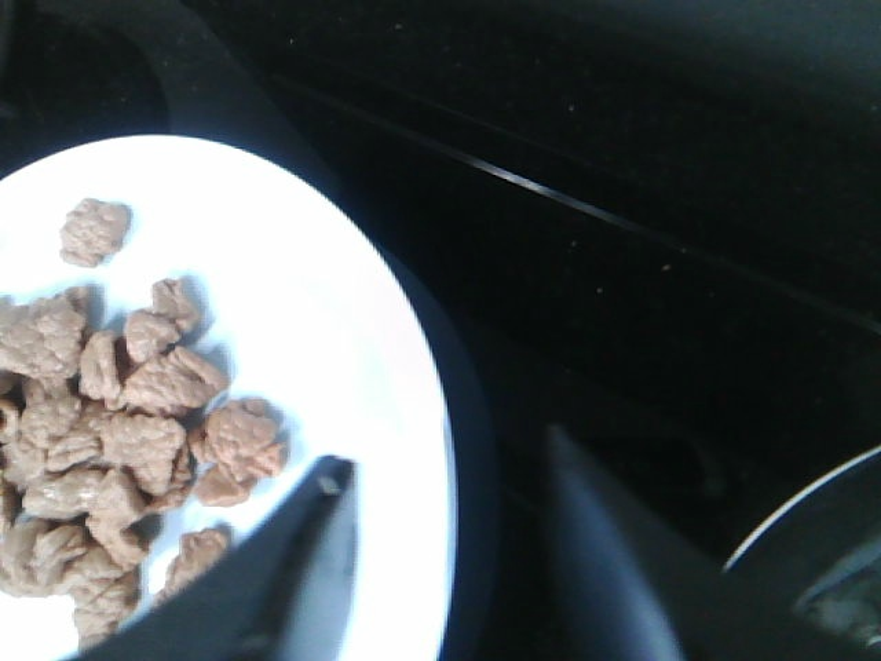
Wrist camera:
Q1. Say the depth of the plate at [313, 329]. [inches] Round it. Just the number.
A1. 7

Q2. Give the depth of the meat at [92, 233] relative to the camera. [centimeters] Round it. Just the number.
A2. 19

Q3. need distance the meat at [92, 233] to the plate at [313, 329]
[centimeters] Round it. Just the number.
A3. 7

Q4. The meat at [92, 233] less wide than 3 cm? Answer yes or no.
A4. yes

